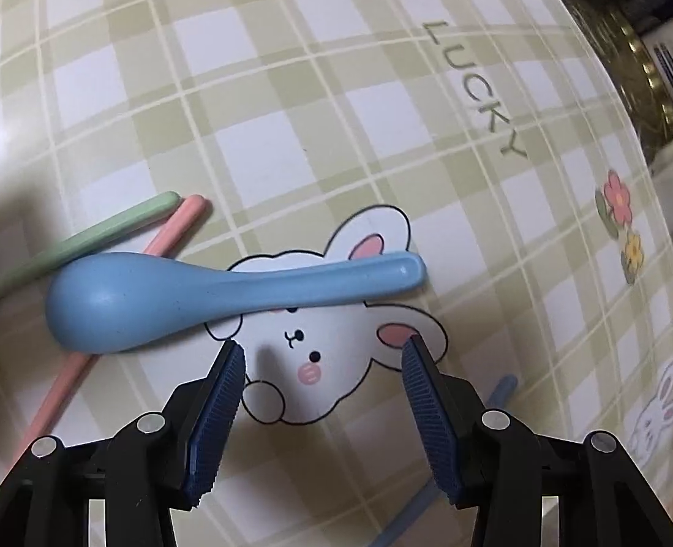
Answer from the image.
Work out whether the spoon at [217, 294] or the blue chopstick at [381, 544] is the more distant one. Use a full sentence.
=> Given the spoon at [217, 294] and the blue chopstick at [381, 544], the farther one from the lens is the blue chopstick.
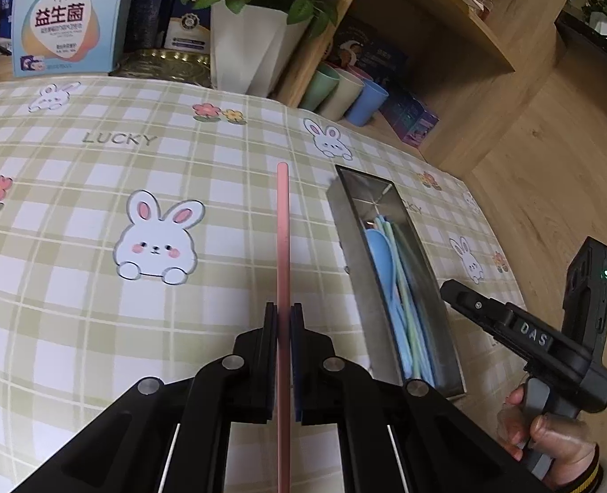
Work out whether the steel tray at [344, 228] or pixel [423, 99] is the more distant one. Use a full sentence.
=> Given the steel tray at [344, 228] and pixel [423, 99], the farther one from the lens is pixel [423, 99].
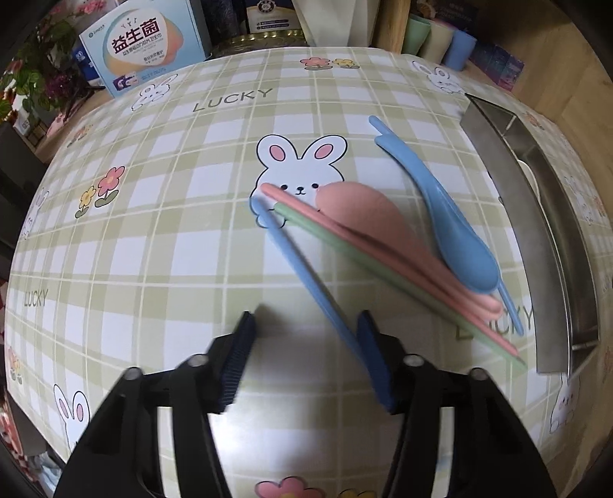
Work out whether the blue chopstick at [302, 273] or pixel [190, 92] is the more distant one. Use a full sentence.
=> Given the blue chopstick at [302, 273] and pixel [190, 92], the farther one from the lens is pixel [190, 92].
